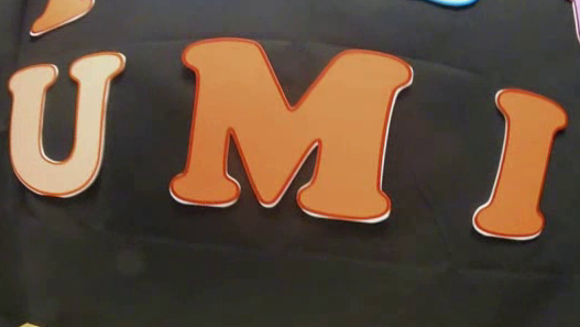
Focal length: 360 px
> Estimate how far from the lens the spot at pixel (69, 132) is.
578 millimetres
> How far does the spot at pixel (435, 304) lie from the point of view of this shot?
544 millimetres
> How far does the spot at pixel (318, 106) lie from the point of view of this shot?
538 millimetres
